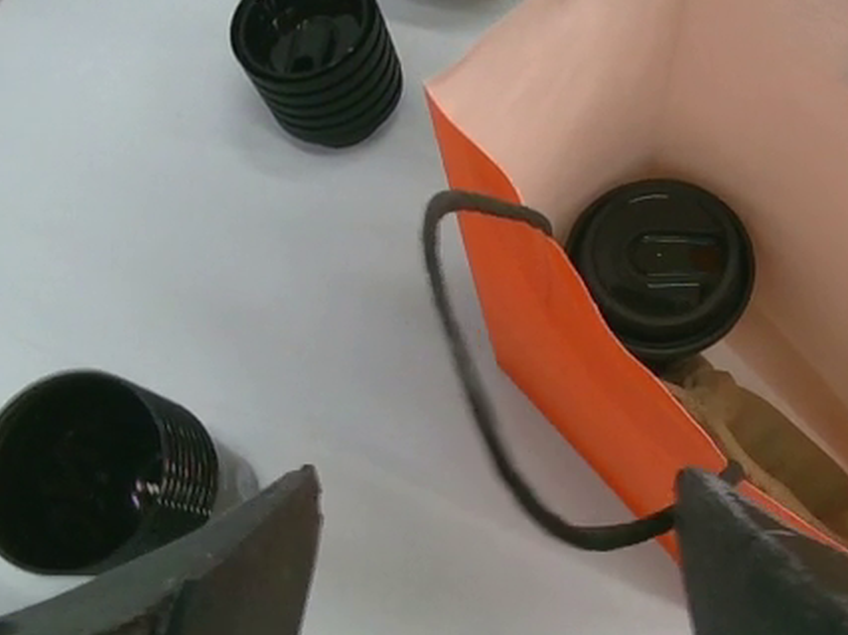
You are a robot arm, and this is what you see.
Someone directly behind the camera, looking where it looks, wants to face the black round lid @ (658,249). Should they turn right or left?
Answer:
Right.
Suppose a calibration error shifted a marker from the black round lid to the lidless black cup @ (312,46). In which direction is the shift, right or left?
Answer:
Left.
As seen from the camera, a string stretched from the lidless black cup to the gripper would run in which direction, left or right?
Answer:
Right.
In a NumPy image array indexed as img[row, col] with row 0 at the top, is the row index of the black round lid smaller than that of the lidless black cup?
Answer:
No.
